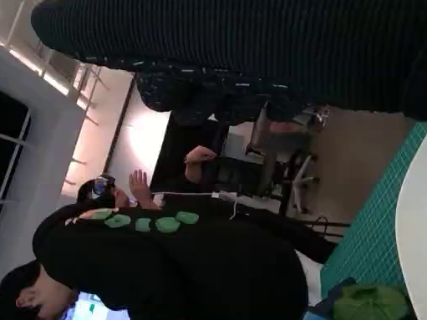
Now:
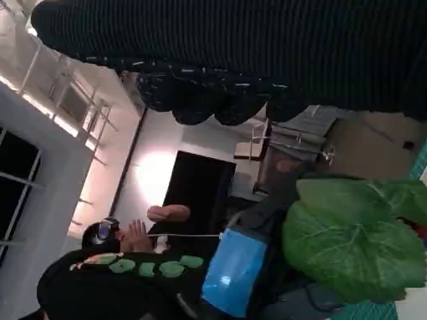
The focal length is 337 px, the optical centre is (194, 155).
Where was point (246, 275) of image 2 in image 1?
moved
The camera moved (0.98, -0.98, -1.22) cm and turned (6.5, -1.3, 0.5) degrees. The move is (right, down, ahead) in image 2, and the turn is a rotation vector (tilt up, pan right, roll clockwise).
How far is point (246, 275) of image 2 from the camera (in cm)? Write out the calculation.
Match in image 1: it moved, so can't triangulate
Depth: about 17.0 cm
